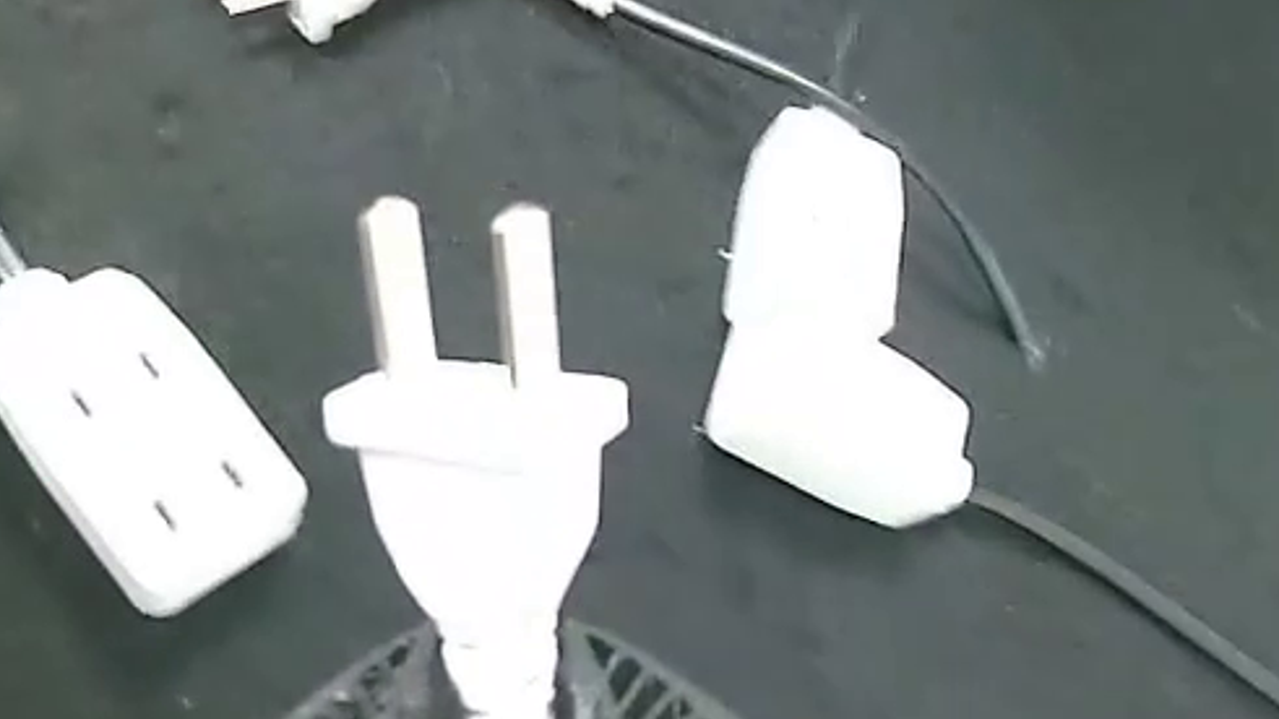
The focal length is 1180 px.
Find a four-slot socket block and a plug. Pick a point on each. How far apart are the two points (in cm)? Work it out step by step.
Four-slot socket block: pixel (136, 433), depth ~ 18.3 cm
Plug: pixel (475, 459), depth ~ 10.8 cm
Offset in the image plane ~ 6.0 cm
Depth offset = 18.3 - 10.8 = 7.5 cm
Total distance = sqrt(offset in the image plane**2 + depth offset**2) = sqrt(6.0**2 + 7.5**2) = 9.6 cm
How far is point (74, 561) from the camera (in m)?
0.193
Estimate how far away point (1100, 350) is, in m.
0.295
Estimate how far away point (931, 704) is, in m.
0.245
